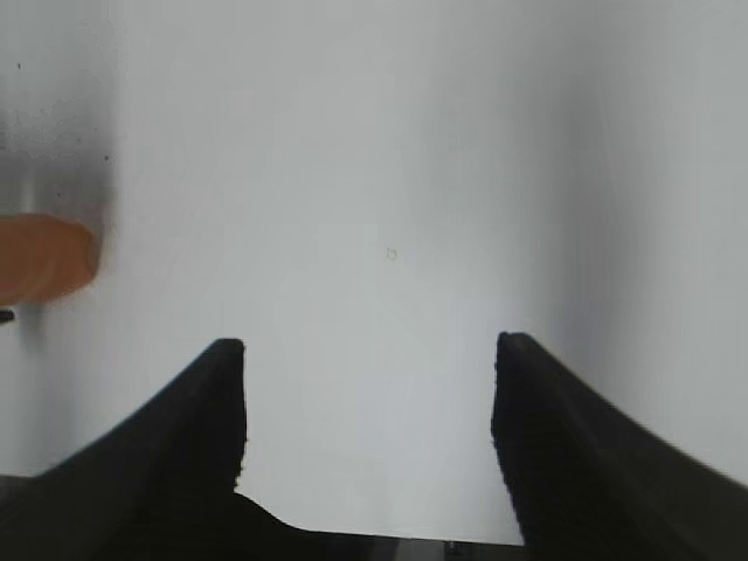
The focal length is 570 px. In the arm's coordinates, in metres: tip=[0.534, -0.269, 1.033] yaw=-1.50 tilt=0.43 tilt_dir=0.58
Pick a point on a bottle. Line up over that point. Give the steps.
Bottle: at (44, 255)
Going straight down, the gripper lands at: (448, 277)
Gap right in the image: about -0.248 m
Gap up in the image: about 0.015 m
Image right, in the arm's axes = (cos(yaw), sin(yaw)) = (cos(-1.50), sin(-1.50)) = (0.071, -0.997)
Image up, in the arm's axes = (-sin(yaw), cos(yaw)) = (0.997, 0.071)
Move = gap right * image right + gap up * image up = -0.248 * (0.071, -0.997) + 0.015 * (0.997, 0.071) = (-0.003, 0.248) m
Target = tip + move = (0.534, -0.269) + (-0.003, 0.248) = (0.531, -0.021) m
Distance to move = sqrt((-0.003)^2 + 0.248^2) = 0.248 m
Lined up to begin with (within 0.02 m)? 0.248 >= 0.02, so no
